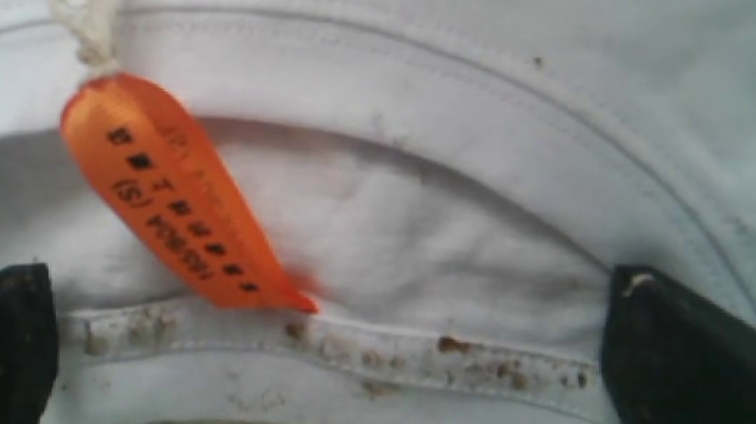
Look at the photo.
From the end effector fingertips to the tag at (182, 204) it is 35 millimeters.
